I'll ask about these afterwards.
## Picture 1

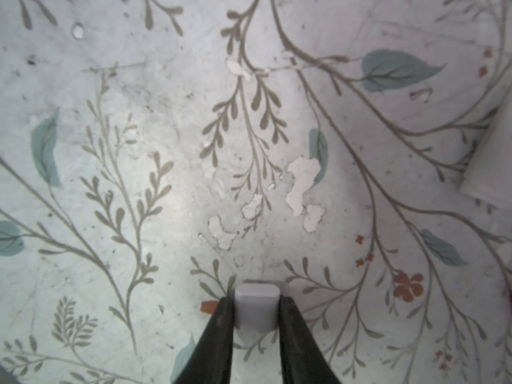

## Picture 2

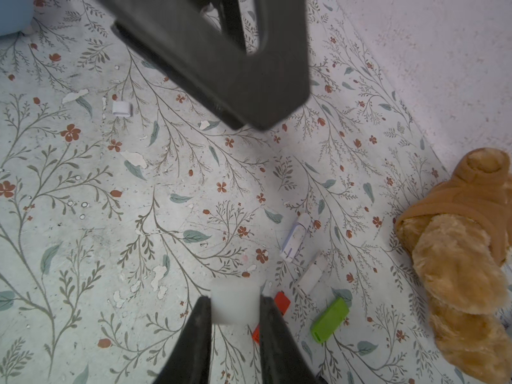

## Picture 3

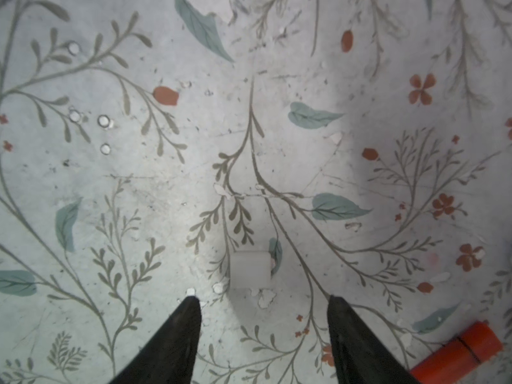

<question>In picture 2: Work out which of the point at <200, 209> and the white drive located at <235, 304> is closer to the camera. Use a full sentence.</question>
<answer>Of the two, the point at <200, 209> and the white drive located at <235, 304>, the one nearest the camera is the white drive located at <235, 304>.</answer>
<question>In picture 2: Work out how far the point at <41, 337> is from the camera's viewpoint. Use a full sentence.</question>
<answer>The distance between the lens and the point at <41, 337> is 16.9 cm.</answer>
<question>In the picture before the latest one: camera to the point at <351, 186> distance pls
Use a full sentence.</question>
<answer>Relative to the camera, the point at <351, 186> sits at a depth of 35.6 cm.</answer>
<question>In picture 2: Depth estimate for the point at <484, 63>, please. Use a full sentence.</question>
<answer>The point at <484, 63> sits 40.9 cm from the camera.</answer>
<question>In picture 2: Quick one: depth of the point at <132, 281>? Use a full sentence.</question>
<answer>From the lens, the point at <132, 281> is about 20.6 cm away.</answer>
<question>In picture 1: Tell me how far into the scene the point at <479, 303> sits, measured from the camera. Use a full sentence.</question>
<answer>The point at <479, 303> sits 10.5 cm from the camera.</answer>
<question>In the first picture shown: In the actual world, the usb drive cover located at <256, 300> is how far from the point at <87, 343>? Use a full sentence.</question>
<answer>The distance of the usb drive cover located at <256, 300> from the point at <87, 343> is about 8.4 cm.</answer>
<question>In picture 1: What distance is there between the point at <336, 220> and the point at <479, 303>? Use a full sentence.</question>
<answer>The direct distance between the point at <336, 220> and the point at <479, 303> works out to 8.4 cm.</answer>
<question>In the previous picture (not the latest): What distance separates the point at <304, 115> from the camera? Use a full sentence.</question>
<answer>The scene depth at the point at <304, 115> is 36.1 cm.</answer>
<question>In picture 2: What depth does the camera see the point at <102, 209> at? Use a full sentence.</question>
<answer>Measured from the camera, the point at <102, 209> is 21.2 cm away.</answer>
